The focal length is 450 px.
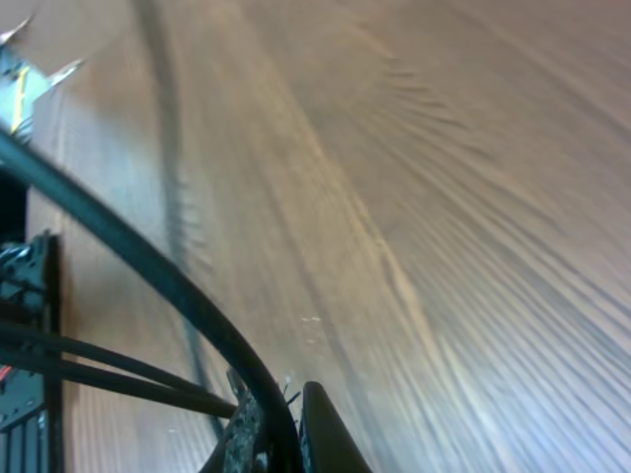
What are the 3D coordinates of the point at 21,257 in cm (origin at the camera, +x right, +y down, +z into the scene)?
(-38.0, 2.8, 56.1)

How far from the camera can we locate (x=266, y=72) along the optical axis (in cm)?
59.0

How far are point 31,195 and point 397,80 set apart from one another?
0.576 meters

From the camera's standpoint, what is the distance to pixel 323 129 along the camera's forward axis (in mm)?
497

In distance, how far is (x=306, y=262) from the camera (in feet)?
1.383

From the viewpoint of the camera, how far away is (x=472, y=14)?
0.495 metres

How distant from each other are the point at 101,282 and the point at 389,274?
34.2 centimetres

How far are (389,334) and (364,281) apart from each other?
0.052 metres

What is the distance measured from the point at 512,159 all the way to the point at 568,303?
0.133m

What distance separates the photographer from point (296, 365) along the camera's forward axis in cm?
37.5

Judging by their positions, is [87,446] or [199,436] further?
[87,446]

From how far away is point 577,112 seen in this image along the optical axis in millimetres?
390

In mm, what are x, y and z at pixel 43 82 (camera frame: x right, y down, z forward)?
(-538, -305, 861)

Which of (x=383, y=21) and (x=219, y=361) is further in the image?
(x=383, y=21)

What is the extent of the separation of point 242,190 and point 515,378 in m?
0.324

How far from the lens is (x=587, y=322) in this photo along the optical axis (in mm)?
310

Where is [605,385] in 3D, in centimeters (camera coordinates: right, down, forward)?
(18.4, 9.5, 29.0)

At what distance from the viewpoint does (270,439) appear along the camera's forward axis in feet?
0.230

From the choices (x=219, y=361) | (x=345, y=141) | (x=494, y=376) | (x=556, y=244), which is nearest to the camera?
(x=494, y=376)

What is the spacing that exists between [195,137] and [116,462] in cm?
38.3

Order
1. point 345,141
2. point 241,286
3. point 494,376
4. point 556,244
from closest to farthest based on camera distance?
point 494,376 → point 556,244 → point 241,286 → point 345,141

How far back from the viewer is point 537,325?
1.055 feet
